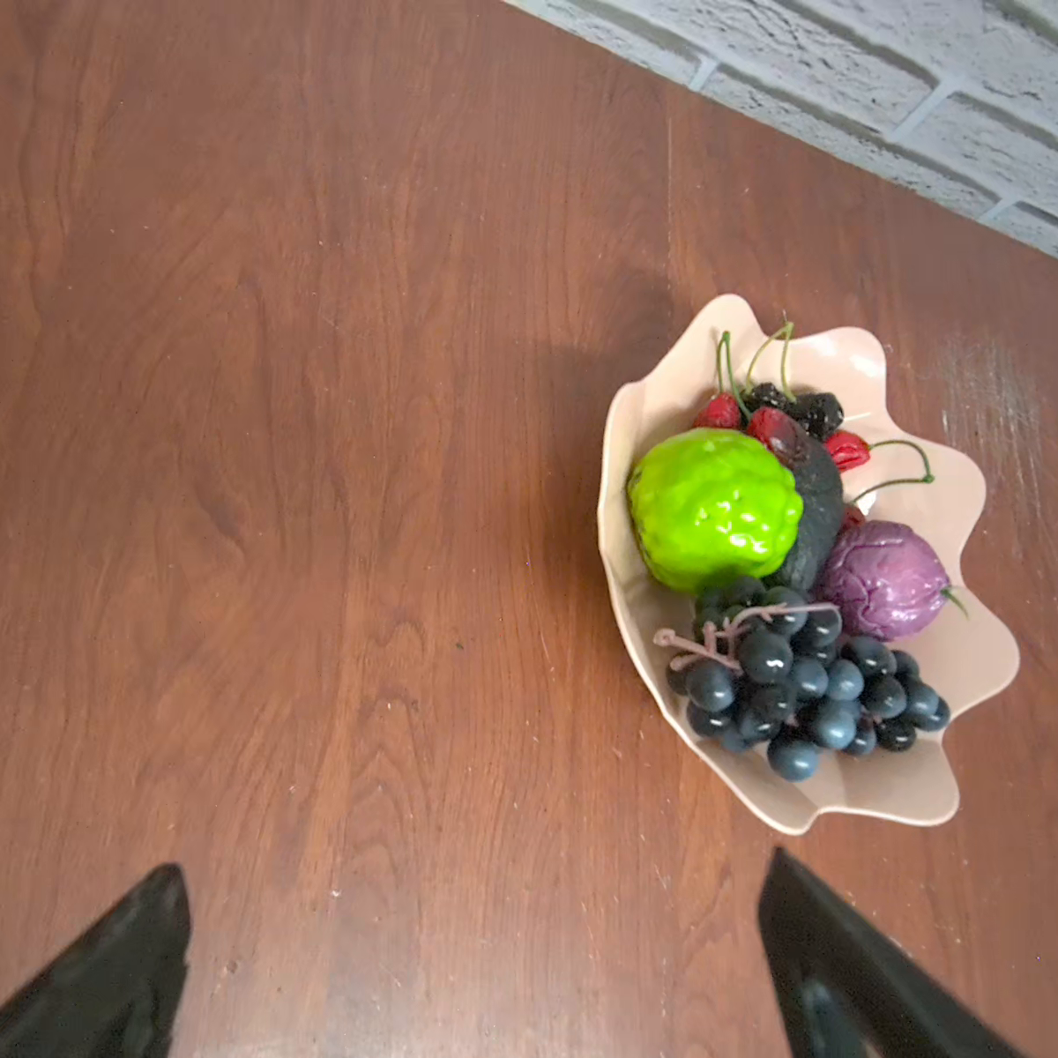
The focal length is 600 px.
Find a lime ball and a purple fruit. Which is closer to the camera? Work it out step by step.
Lime ball: at (709, 518), depth ≈ 27.6 cm
Purple fruit: at (882, 578), depth ≈ 30.7 cm
Compare the depths: 27.6 < 30.7
Closer to the camera: lime ball
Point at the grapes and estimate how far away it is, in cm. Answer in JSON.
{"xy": [810, 677], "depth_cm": 24.0}
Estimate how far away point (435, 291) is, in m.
0.34
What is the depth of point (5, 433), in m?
0.26
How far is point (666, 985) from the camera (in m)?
0.29
